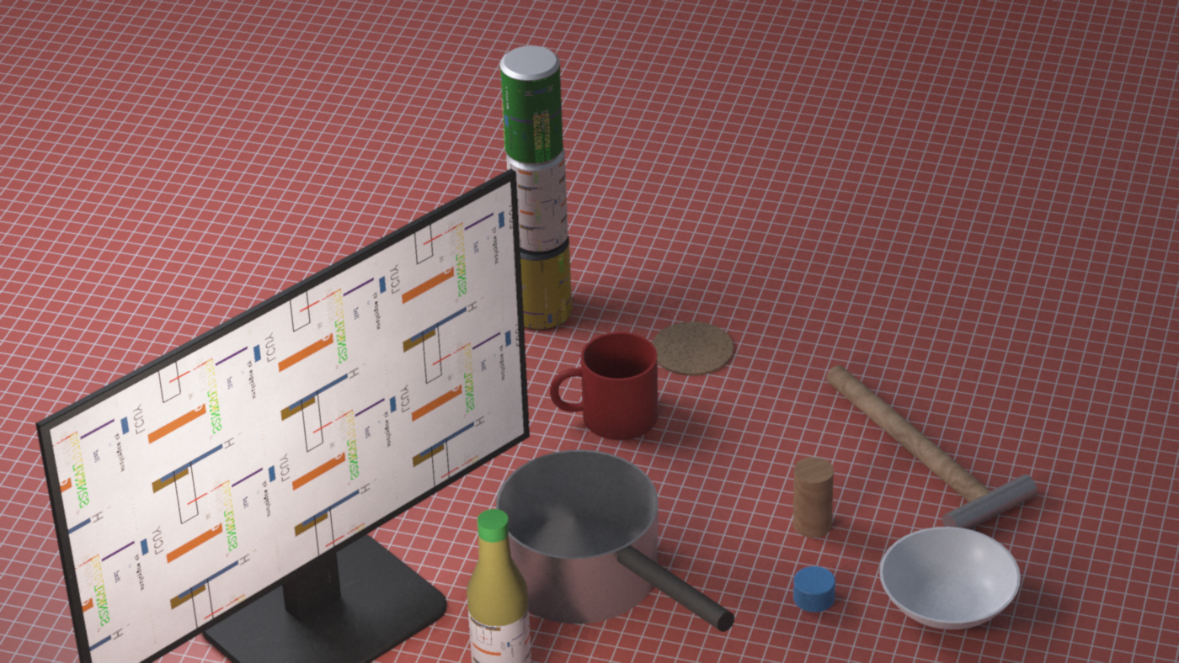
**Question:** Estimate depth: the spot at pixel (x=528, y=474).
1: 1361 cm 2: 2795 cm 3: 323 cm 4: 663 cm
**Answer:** 3

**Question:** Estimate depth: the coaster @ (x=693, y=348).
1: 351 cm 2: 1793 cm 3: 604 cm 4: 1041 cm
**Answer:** 1

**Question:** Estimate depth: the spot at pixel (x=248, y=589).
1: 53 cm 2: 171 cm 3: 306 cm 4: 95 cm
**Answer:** 3

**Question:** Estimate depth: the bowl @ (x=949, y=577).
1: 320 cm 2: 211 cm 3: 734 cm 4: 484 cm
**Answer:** 1

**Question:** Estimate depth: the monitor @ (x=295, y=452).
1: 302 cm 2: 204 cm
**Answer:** 1

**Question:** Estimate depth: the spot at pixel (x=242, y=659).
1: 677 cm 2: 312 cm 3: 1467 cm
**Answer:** 2

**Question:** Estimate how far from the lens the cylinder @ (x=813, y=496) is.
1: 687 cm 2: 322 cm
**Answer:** 2

